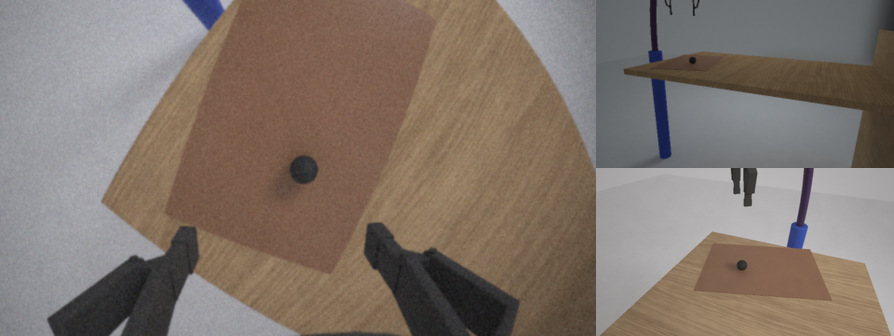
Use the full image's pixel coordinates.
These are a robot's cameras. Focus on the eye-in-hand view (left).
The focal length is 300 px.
### The ball @ <303, 170> is how far from the camera, in centimeters? Digits only.
38.9

### Judging from the image, how far is the spot at pixel <547, 66> from the ball @ <303, 170>, in centimeters? Digits only.
191.6

### Estimate the real-world distance between the spot at pixel <223, 257> and the spot at pixel <275, 286>. I need it in centimeters. Digits only.
10.1

### The spot at pixel <527, 33> or the spot at pixel <499, 66>, farther from camera?
spot at pixel <527, 33>

